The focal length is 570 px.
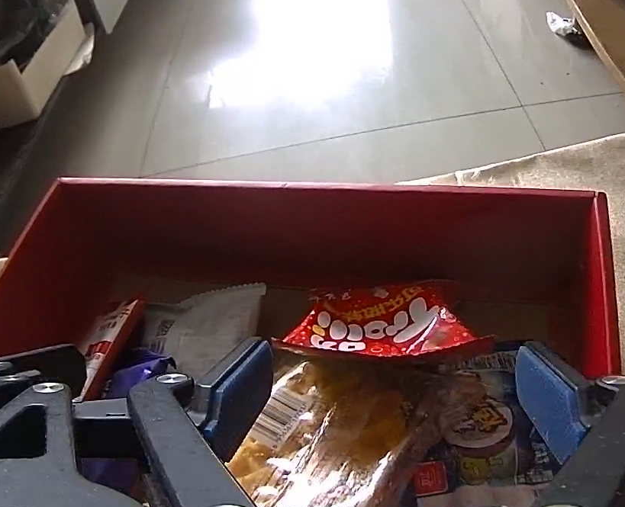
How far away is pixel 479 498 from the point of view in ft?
0.638

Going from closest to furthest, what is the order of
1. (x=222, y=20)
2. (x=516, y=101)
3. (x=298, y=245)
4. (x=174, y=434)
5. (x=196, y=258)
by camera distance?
1. (x=174, y=434)
2. (x=298, y=245)
3. (x=196, y=258)
4. (x=516, y=101)
5. (x=222, y=20)

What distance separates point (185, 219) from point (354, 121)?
1.929ft

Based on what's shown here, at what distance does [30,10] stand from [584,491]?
1.007 metres

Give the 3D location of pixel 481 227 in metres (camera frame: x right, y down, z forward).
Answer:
(0.072, -0.011, 0.238)

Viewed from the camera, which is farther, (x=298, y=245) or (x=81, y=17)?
(x=81, y=17)

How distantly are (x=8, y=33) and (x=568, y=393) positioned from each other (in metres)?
0.972

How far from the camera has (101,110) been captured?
99.5 cm

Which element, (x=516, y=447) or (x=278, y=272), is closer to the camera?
(x=516, y=447)

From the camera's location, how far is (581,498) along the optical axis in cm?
5.9

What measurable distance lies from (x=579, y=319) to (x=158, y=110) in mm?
876

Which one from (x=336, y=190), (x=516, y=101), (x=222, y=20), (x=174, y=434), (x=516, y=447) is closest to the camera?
(x=174, y=434)

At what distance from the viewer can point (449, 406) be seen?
217 millimetres

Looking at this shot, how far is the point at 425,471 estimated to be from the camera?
0.207 meters

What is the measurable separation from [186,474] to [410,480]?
15.6cm

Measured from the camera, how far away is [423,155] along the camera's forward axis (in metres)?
0.756

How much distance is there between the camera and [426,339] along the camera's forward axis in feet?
0.687

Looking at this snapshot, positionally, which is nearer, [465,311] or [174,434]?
[174,434]

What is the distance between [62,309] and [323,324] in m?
0.161

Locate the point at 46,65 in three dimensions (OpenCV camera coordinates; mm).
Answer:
(-426, -282, 792)

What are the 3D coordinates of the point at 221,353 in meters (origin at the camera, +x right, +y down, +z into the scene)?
(-0.042, 0.046, 0.257)

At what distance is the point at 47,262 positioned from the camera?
28.8 centimetres

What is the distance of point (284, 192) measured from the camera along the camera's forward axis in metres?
0.253
